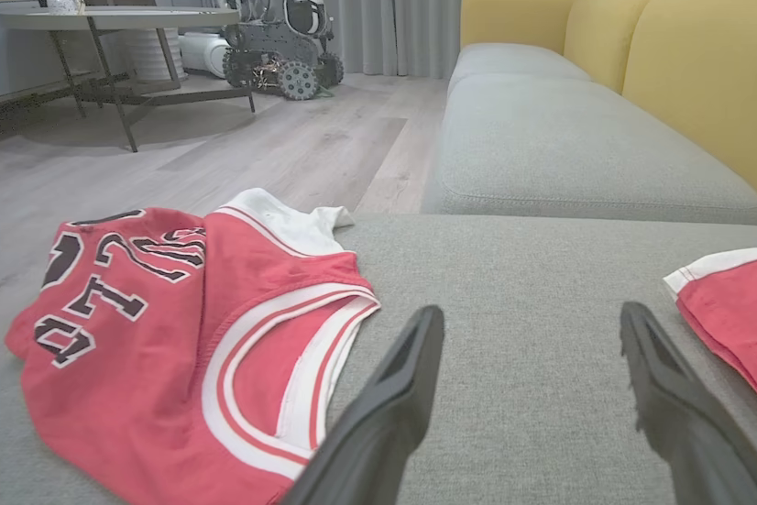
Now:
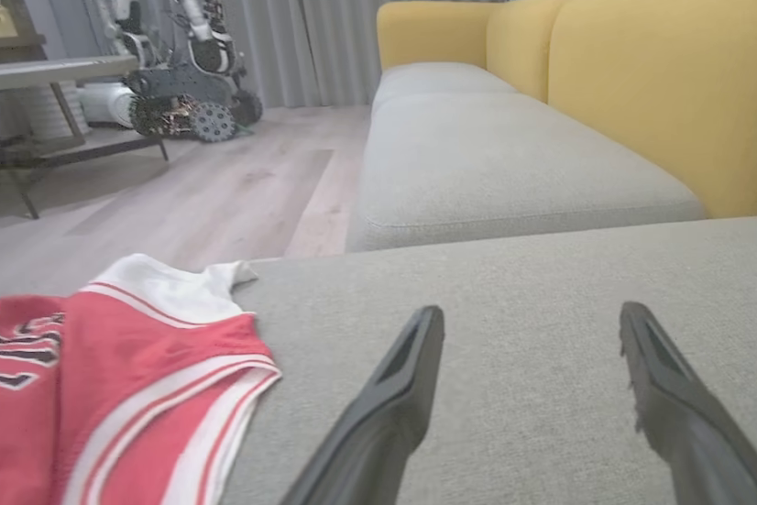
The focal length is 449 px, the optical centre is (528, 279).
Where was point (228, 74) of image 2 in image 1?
[317, 36]
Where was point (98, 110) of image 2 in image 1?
[195, 58]
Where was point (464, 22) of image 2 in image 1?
[547, 6]
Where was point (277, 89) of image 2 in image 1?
[358, 55]
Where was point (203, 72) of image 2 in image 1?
[294, 32]
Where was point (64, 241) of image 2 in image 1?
[159, 175]
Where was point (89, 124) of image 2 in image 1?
[185, 70]
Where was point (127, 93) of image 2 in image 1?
[223, 44]
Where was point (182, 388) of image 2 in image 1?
[300, 304]
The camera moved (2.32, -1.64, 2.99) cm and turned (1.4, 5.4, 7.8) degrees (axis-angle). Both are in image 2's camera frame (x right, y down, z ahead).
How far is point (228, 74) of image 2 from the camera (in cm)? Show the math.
Same point in image 1: (317, 36)
Lens distortion: too large to triangulate
Estimated depth ≈ 246.9 cm
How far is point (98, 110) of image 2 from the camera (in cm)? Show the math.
Same point in image 1: (195, 58)
Lens distortion: too large to triangulate
Estimated depth ≈ 259.8 cm
